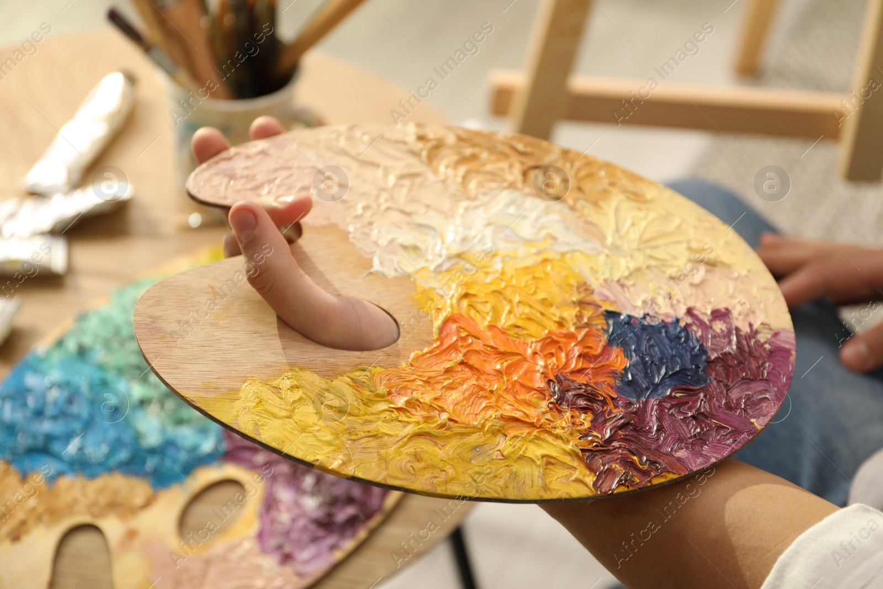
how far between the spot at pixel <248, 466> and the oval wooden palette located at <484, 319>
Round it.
roughly 16 cm
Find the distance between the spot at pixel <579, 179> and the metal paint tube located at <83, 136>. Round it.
roughly 32 cm
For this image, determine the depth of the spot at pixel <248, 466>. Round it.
roughly 49 cm
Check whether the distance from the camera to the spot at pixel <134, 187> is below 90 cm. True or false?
true
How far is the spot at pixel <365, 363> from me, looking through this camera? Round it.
roughly 38 cm
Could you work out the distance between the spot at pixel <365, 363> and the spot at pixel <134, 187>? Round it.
roughly 28 cm
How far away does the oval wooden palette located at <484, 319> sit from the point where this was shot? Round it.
roughly 40 cm
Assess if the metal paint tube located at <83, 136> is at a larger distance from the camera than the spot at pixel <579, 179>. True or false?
true
